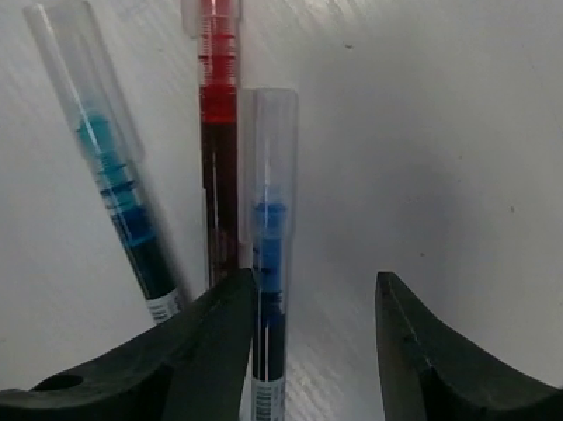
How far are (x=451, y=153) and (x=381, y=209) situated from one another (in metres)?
0.025

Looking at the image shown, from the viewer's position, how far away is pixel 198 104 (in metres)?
0.149

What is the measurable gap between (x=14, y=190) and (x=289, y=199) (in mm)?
77

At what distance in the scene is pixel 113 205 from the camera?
0.507ft

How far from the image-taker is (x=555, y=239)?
0.151 metres

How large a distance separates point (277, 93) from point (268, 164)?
0.019 metres

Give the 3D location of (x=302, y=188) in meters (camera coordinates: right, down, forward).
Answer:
(0.006, -0.006, 0.153)

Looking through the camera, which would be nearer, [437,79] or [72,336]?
[437,79]

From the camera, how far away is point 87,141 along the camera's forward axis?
0.153m

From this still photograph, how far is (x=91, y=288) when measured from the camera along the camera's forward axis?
16.7 cm

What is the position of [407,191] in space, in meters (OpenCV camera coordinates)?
(0.035, -0.005, 0.151)

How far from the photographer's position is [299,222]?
156 millimetres

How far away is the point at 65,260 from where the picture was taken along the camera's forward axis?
0.165 metres

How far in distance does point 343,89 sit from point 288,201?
34 millimetres

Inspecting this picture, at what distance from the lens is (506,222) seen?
15.1 cm

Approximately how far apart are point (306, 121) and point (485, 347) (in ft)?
0.283

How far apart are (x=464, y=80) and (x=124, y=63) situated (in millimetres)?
90

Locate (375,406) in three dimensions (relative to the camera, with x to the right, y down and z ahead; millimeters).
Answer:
(29, 61, 170)

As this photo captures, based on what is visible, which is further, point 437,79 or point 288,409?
point 288,409

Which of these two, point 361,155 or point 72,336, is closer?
point 361,155

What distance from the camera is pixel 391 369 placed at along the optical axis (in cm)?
10.3
